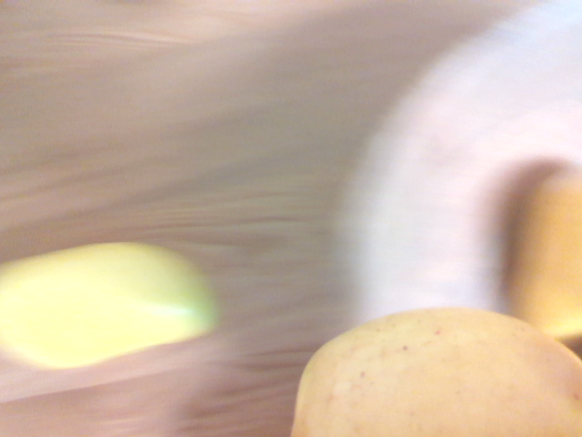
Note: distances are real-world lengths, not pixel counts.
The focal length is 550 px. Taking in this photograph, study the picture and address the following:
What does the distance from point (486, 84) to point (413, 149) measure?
44mm

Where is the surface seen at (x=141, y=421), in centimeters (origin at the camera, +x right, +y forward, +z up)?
(-7.7, 28.6, -10.7)

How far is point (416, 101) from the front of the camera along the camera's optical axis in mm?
263

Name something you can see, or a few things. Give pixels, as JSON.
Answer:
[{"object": "speckled yellow fruit", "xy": [436, 372]}]

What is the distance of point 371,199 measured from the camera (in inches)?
10.50

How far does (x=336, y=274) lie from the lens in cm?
27.2

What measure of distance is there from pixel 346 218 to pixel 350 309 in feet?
0.147

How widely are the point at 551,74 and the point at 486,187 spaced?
58 millimetres

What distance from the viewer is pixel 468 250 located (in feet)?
0.833

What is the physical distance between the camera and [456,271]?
0.255 m

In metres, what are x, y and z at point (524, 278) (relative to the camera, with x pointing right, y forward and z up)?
(0.100, 0.241, -0.028)

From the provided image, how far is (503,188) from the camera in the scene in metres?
0.249

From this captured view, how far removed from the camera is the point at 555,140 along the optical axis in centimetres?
24.5

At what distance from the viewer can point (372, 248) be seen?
26.7 centimetres

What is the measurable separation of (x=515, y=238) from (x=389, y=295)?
62mm
